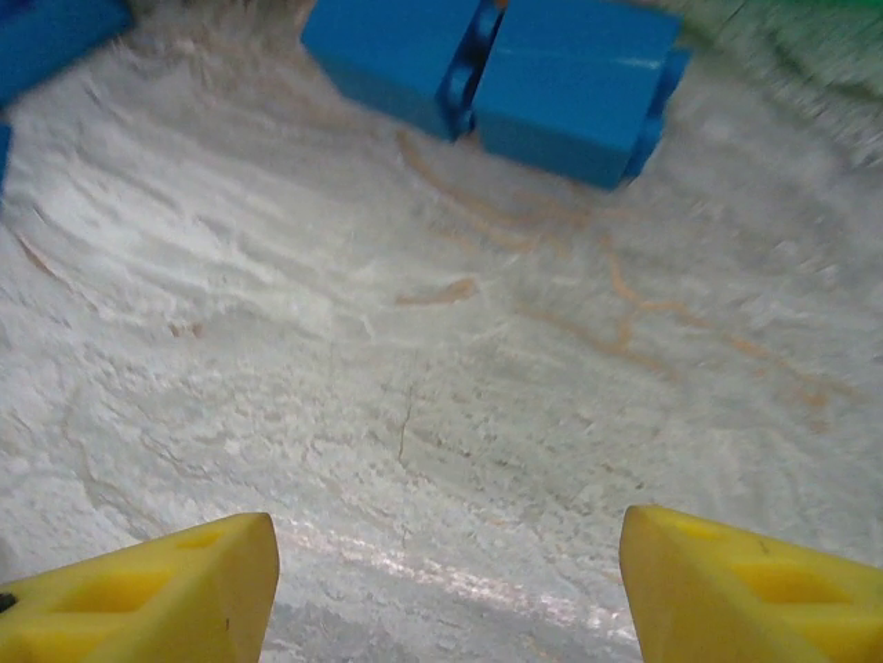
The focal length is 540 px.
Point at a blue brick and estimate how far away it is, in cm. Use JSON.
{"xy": [581, 79], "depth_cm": 12.1}
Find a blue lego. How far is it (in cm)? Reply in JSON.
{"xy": [44, 33], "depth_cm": 16.3}
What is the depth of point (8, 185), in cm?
18.2
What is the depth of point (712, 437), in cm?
14.3
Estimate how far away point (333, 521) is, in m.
0.159
